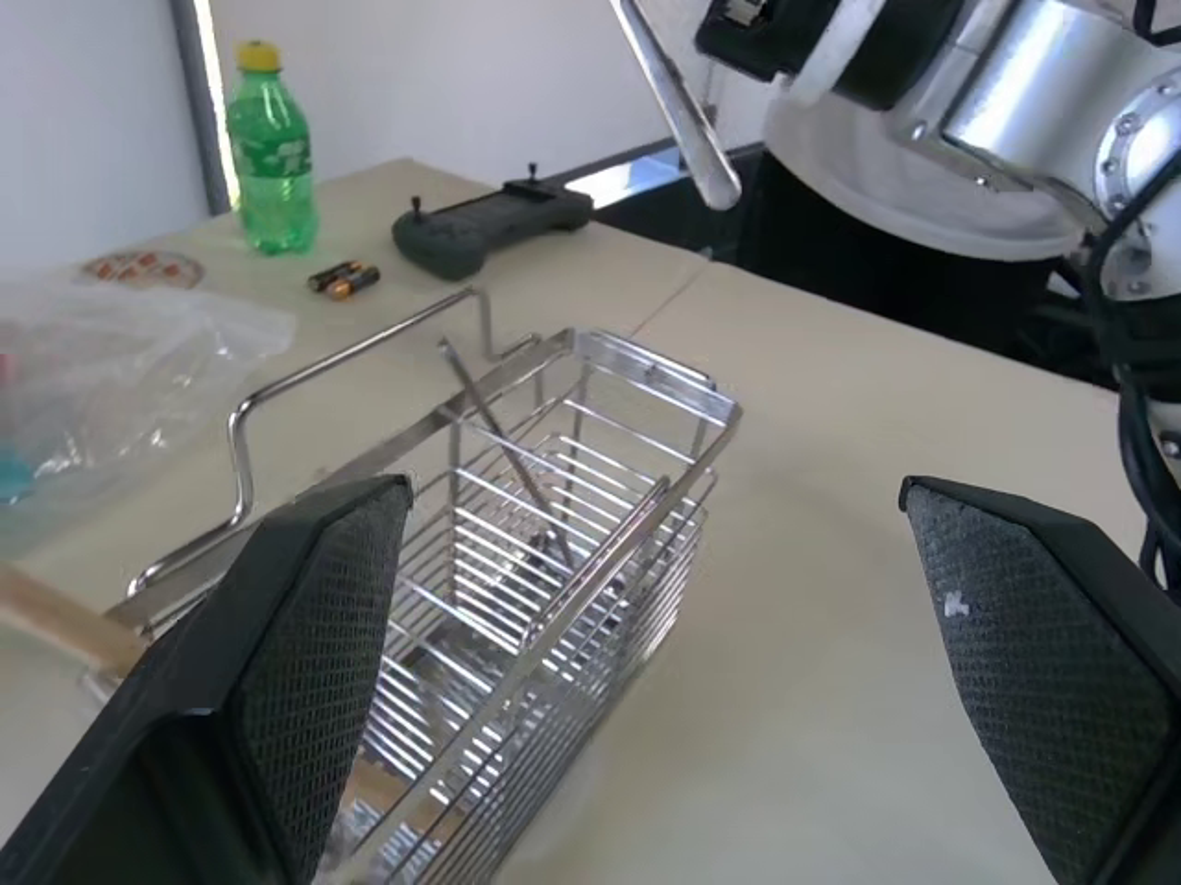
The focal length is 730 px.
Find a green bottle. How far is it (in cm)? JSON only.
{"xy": [274, 153], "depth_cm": 57.5}
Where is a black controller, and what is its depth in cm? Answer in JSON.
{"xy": [491, 214], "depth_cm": 67.8}
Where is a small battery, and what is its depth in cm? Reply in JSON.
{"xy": [345, 283], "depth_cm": 58.0}
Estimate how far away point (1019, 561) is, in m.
0.076
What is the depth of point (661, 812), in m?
0.281
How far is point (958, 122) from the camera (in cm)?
22.2
